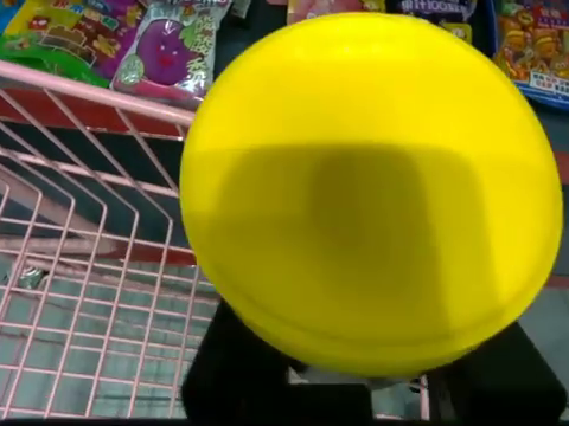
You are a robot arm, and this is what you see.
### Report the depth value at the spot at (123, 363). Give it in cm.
81.4

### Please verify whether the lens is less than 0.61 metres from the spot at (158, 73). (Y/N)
Y

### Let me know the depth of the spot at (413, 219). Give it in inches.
2.3

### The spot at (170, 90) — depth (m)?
0.412

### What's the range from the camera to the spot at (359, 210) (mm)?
61

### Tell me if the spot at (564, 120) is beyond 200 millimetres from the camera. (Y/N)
Y

